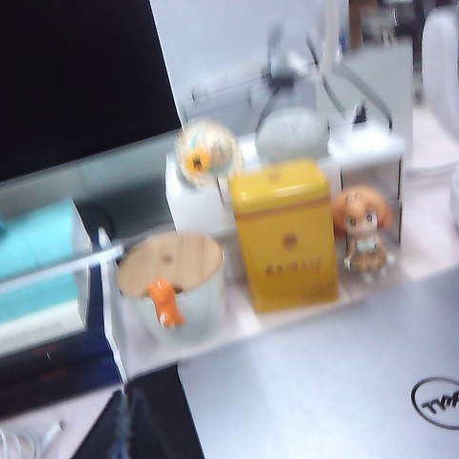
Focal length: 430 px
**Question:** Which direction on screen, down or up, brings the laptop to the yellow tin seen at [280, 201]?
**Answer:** up

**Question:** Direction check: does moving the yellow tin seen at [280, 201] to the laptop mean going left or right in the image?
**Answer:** right

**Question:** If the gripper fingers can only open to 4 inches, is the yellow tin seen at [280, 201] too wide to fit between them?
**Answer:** nope

